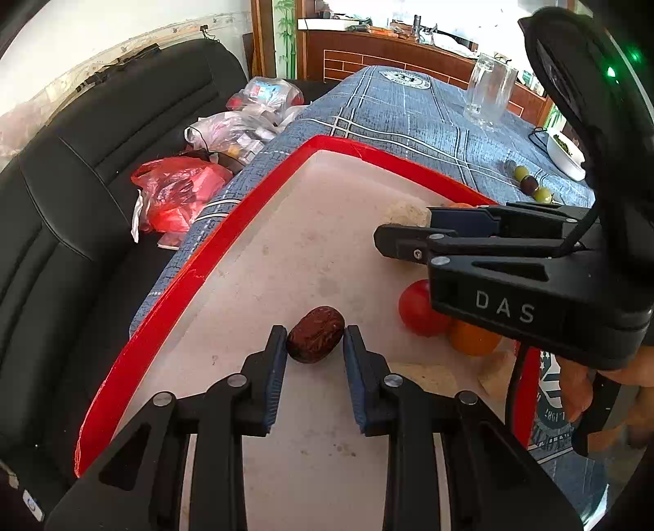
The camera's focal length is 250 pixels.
- What's the distance from my viewpoint to the surface at (x=234, y=270) (meters)?
= 0.15
- Which one is more in the foreground, the surface at (x=316, y=123) or the surface at (x=377, y=385)?
= surface at (x=377, y=385)
- Estimate the camera's range to the surface at (x=393, y=150). Give it in meters.
= 0.24
- From the camera's viewpoint, is the surface at (x=346, y=133) closer in than the surface at (x=414, y=265)?
= No.
- How far is the surface at (x=234, y=270) away from the surface at (x=414, y=265) (meters)?
= 0.11
- Range to the surface at (x=217, y=132) (meters)?
= 0.62
